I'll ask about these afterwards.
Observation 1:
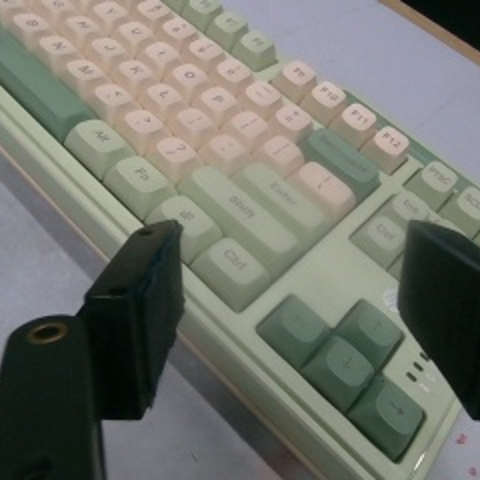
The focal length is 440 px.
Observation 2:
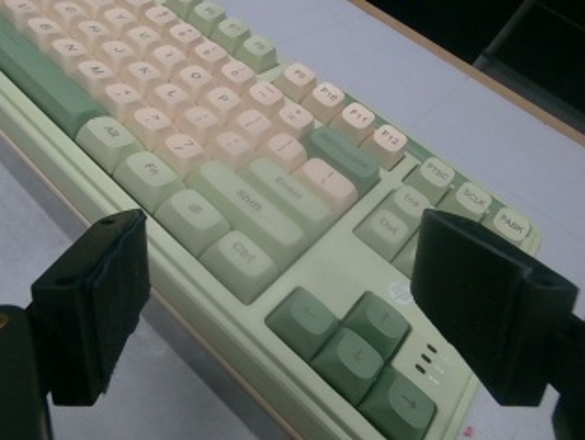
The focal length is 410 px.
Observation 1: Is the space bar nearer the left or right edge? Left.
